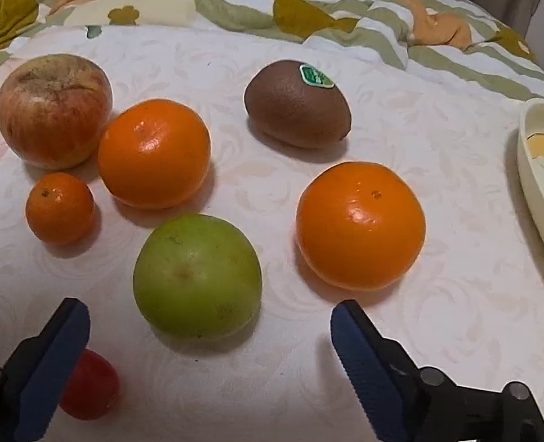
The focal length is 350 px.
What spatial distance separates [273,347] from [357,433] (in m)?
0.057

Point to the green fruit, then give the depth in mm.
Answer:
(196, 276), 115 mm

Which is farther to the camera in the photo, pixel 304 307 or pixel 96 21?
pixel 96 21

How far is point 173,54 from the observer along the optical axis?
0.248 metres

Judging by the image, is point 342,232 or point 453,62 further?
point 453,62

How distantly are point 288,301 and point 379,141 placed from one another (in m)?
0.123

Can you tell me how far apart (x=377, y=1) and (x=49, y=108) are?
747 millimetres

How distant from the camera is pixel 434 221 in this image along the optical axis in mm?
190

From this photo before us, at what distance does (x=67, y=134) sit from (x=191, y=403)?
143 millimetres

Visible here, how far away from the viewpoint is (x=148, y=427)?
12.2 centimetres

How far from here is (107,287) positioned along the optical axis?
5.95 inches

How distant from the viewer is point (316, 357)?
0.147 meters

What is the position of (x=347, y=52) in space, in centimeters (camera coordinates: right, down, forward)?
(12.7, -25.9, 48.9)

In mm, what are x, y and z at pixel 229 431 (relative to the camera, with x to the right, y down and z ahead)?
(-14, 89, 126)

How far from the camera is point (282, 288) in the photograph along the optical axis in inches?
6.37

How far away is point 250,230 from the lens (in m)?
0.175

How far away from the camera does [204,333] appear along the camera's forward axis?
4.72 inches

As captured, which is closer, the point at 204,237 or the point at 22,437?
the point at 22,437
